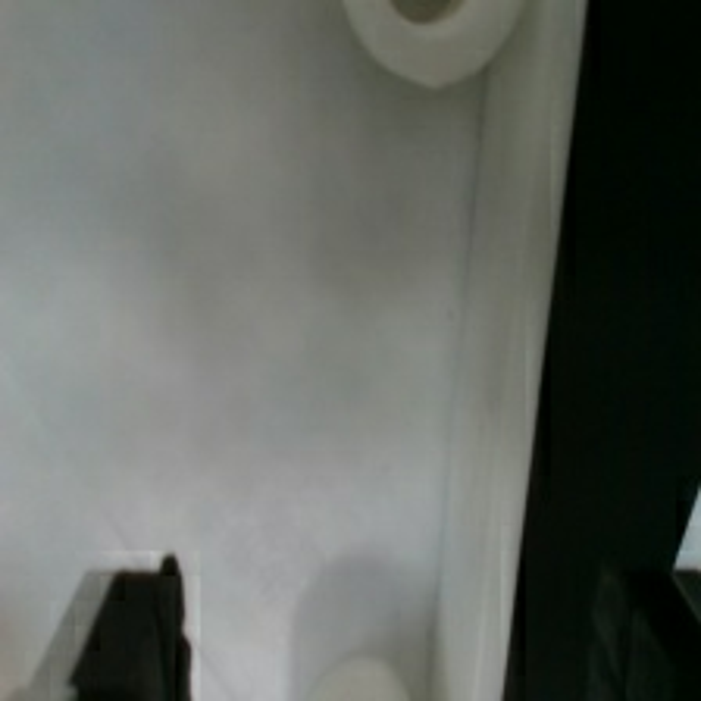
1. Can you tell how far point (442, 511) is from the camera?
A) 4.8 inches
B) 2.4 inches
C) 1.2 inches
A
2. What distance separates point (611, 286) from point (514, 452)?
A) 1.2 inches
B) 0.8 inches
A
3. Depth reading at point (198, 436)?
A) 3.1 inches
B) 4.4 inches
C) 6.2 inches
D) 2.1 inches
B
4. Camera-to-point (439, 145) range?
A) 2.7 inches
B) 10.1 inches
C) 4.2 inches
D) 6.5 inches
C
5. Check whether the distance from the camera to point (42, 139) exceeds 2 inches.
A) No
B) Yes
B
